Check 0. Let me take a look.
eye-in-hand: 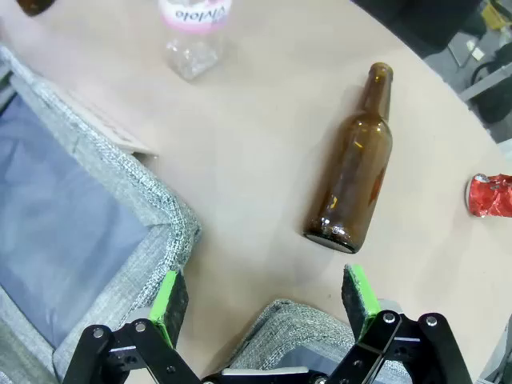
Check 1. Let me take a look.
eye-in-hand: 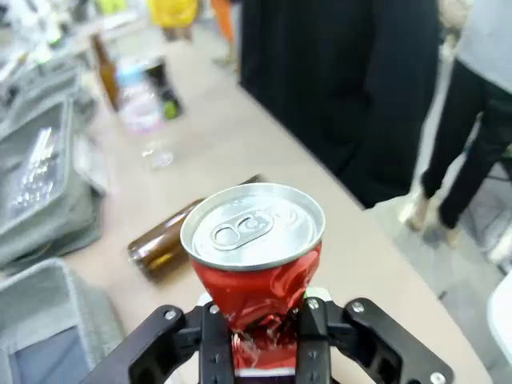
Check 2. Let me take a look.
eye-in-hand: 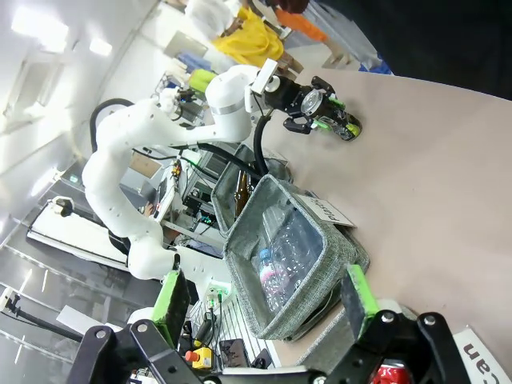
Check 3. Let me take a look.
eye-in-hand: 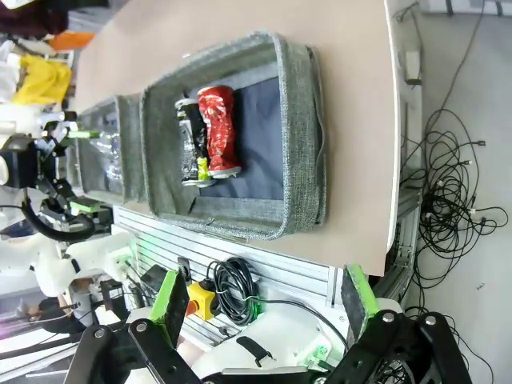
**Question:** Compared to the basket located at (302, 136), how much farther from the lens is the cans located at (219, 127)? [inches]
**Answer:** 4.1

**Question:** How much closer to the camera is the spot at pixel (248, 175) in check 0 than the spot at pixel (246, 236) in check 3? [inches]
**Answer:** 2.4

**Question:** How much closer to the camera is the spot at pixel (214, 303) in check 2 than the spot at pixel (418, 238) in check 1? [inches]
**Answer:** 14.1

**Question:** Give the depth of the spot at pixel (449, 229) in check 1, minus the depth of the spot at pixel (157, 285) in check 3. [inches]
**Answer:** 22.7

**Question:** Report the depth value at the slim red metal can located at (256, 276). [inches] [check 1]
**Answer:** 3.6

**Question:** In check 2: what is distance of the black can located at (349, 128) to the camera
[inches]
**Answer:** 22.6

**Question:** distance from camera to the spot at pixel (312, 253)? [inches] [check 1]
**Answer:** 3.9

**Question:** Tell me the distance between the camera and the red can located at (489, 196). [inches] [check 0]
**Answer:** 10.3

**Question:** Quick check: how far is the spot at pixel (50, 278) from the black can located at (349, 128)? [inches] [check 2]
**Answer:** 153.6

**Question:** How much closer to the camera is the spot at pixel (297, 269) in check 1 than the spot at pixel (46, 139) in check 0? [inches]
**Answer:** 5.1

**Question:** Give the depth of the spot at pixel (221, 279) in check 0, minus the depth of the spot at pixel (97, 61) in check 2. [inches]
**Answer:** -129.8

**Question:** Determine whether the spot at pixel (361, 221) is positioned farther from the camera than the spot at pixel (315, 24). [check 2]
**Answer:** No

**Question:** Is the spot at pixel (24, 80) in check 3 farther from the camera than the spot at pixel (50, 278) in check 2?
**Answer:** No

